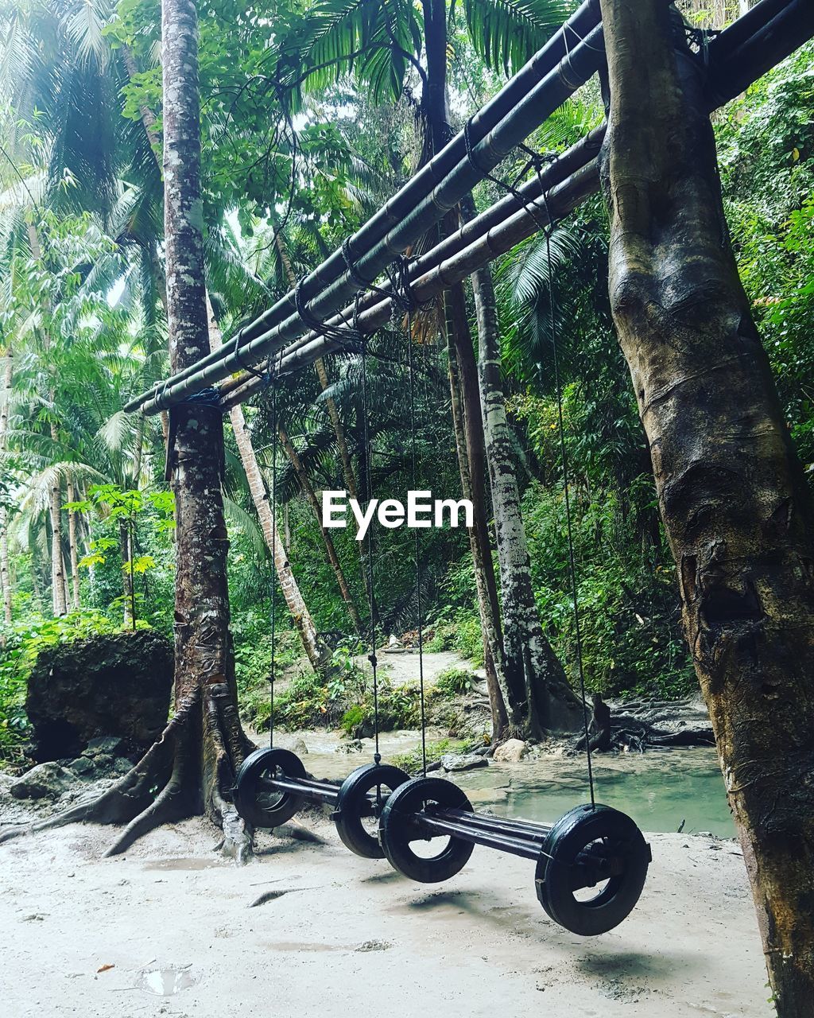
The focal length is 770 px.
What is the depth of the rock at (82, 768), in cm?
770.7
